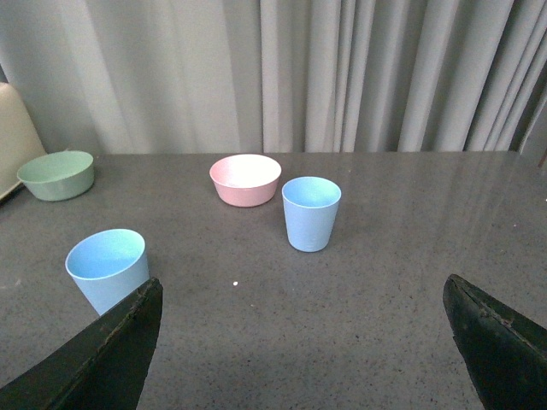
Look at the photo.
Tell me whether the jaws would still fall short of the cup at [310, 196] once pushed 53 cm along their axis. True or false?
False
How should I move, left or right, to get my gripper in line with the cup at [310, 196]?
right
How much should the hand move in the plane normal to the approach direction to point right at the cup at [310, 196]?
Right 4.3 cm and down 15.8 cm
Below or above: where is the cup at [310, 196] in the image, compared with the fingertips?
Above
